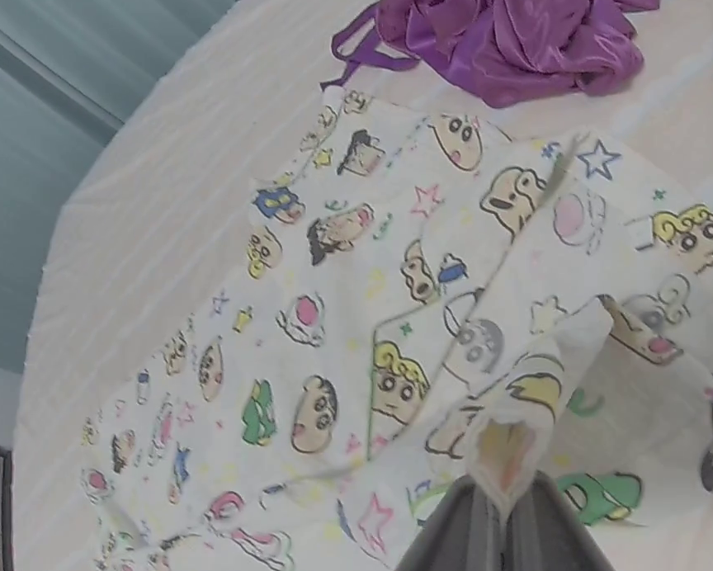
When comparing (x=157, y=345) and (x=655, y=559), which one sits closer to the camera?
(x=655, y=559)

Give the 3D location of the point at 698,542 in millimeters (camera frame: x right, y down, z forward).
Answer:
(126, 108, 119)

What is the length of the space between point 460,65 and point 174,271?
0.394 m

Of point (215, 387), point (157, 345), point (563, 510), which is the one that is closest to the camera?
point (563, 510)

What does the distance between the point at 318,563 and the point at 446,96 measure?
13.36 inches

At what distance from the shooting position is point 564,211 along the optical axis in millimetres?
221

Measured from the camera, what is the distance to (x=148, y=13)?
1.252 m

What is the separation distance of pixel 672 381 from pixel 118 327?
24.63 inches

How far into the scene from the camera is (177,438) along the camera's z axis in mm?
379

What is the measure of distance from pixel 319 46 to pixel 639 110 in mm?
440

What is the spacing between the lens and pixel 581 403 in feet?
0.479

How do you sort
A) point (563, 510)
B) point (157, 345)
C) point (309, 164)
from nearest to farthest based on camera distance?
point (563, 510) → point (309, 164) → point (157, 345)

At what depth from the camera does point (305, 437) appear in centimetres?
27.6

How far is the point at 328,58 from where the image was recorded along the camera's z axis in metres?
0.493

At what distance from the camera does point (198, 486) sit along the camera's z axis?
334mm

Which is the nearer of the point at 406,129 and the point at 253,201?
the point at 406,129

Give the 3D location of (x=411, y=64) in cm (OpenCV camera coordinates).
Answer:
(4.3, -20.7, 37.3)

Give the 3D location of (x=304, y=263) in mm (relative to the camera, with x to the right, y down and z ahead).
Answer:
(-42, -17, 347)

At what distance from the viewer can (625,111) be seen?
21.7 cm

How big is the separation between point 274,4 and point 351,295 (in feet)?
2.508

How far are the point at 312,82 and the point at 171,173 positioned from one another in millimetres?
319

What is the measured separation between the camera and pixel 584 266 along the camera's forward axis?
0.201m

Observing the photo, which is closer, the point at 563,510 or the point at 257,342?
the point at 563,510
